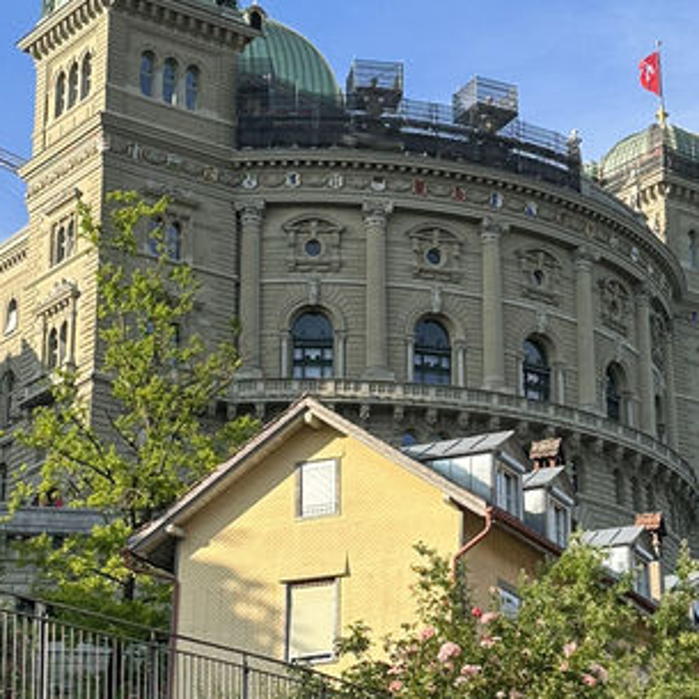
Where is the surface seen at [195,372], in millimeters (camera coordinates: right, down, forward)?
(-2862, 428, 38143)

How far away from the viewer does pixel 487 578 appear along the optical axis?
29498mm

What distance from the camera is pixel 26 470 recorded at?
75363mm

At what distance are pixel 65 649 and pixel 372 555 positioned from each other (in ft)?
51.1

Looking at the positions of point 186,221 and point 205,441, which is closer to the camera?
point 205,441

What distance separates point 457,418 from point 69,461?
41.6m

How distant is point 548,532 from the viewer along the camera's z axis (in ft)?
108

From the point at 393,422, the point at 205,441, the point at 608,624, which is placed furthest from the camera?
the point at 393,422

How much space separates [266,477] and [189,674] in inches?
626

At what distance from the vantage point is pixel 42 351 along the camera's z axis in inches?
3068

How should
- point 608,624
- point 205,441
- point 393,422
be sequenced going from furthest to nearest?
point 393,422 > point 205,441 > point 608,624

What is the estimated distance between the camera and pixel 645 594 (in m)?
36.3

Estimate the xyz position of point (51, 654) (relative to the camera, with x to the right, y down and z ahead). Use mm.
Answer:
(-2005, 2056, 13840)

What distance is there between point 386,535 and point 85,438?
9162 millimetres

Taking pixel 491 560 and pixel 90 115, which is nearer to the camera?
pixel 491 560

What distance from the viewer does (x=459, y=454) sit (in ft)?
105

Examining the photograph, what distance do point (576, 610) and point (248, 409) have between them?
52004 mm

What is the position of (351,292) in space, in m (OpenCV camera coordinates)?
(0.10, -2.25, 79.80)

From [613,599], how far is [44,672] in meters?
11.7

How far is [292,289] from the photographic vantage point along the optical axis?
7937 cm

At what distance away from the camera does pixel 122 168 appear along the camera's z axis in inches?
3066

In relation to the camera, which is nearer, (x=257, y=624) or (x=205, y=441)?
(x=257, y=624)

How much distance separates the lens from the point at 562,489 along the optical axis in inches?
1336
